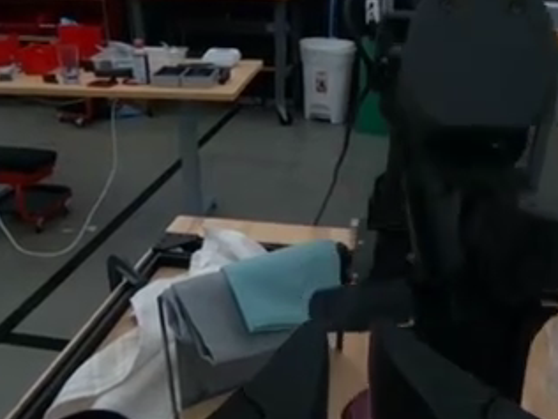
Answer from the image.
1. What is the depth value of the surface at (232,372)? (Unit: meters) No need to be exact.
0.59
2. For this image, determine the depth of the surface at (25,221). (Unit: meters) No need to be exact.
3.43
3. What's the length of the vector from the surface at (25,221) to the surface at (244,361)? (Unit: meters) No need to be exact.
3.19
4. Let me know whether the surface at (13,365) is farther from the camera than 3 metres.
nope
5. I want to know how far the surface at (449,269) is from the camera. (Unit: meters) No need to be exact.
0.29
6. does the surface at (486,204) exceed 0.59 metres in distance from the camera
nope
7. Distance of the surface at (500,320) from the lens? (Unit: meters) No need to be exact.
0.29
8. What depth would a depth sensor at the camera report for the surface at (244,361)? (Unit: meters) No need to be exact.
0.59
